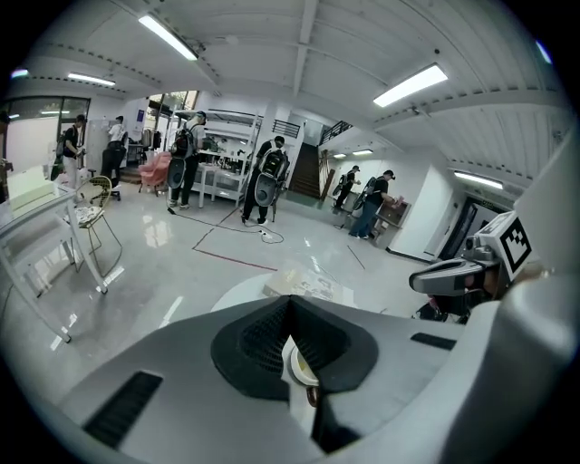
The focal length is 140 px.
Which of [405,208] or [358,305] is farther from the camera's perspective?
[405,208]

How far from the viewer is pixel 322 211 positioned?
3613 mm

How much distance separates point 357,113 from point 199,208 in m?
4.082

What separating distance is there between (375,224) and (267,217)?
9.692 feet

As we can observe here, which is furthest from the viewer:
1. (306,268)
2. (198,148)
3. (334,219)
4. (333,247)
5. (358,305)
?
(334,219)

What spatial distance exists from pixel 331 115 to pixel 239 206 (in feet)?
9.895

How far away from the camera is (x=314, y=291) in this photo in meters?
0.401

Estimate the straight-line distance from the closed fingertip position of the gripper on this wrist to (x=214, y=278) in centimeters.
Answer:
127.1

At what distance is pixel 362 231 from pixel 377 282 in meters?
1.746

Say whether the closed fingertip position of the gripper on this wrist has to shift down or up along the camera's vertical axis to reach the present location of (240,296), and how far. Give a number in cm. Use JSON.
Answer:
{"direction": "down", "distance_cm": 13.4}

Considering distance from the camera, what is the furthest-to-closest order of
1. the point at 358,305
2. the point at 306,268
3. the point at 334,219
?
the point at 334,219
the point at 358,305
the point at 306,268

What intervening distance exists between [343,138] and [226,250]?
502.1 centimetres

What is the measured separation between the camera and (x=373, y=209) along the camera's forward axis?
2787 mm

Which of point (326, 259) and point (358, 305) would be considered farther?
point (326, 259)

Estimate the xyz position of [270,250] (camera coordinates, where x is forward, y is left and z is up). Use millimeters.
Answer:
(1768, 224, -272)

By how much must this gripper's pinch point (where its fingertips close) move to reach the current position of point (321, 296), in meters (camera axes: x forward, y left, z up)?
(0.276, -0.095, -0.151)

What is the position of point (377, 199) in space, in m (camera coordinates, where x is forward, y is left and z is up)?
(2.682, -2.001, 0.673)

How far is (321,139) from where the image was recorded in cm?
495.9

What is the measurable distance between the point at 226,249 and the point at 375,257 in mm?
2719

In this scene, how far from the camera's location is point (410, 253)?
3.028 metres

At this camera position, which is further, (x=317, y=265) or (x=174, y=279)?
(x=317, y=265)

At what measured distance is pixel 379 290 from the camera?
1569 mm

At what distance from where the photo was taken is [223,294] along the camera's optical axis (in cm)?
101.1

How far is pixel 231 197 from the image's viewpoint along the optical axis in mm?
2811

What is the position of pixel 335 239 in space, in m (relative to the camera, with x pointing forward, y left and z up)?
(2.727, -0.997, -0.202)

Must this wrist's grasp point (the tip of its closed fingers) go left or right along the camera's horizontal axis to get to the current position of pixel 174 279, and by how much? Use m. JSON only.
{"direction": "left", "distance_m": 0.985}

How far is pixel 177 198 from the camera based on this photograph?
2022mm
